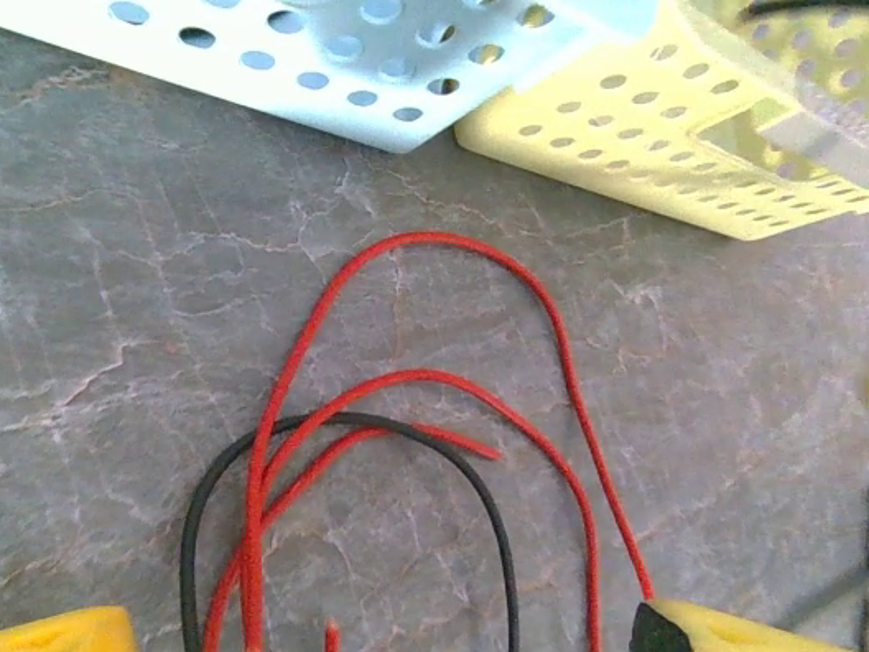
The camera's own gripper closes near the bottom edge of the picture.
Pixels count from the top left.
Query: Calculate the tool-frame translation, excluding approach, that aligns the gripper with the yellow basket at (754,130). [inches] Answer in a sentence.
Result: Aligning the claw with the yellow basket at (754,130) in the tool frame takes 4.4 inches right and 2.4 inches up.
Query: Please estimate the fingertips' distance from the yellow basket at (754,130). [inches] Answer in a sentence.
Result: The straight-line distance between the gripper tips and the yellow basket at (754,130) is 7.4 inches.
